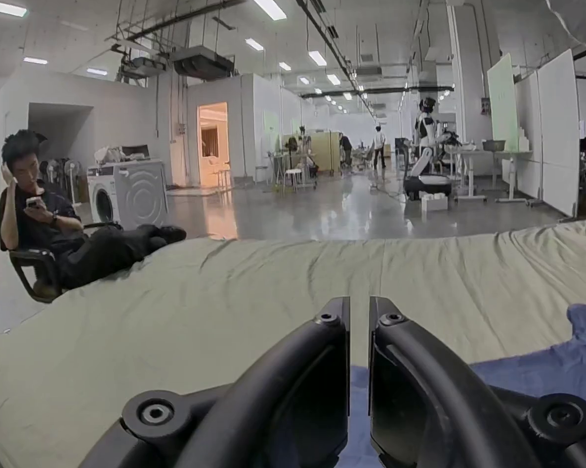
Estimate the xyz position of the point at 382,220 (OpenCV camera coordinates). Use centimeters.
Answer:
(104.8, -14.6, 321.5)

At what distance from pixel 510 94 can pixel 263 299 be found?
4.176 m

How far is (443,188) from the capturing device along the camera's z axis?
3522 millimetres

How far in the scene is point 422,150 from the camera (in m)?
3.767

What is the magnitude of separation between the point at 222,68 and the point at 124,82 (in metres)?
2.802

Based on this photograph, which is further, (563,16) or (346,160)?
(346,160)

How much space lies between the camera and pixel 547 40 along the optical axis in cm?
350.4

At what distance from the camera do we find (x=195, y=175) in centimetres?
734.5

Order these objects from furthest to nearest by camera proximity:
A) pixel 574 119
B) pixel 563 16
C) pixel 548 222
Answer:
pixel 548 222, pixel 574 119, pixel 563 16

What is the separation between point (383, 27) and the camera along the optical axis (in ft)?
18.664

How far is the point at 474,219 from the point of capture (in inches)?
104.38

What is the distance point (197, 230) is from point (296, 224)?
52.82 inches

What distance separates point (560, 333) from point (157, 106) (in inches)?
324.04

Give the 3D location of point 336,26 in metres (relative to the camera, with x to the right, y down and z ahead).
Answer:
(0.918, -5.446, 5.979)

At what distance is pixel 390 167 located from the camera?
643.6 cm

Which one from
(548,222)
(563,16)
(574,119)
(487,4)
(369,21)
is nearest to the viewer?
(563,16)

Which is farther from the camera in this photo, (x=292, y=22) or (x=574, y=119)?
(x=292, y=22)

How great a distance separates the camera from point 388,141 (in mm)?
6490

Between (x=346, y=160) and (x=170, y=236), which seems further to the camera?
(x=346, y=160)

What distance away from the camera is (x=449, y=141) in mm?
3674

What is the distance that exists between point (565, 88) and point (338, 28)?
6.283m

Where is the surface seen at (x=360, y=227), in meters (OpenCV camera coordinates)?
(0.752, -0.061, 3.083)

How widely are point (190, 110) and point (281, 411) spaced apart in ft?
26.906
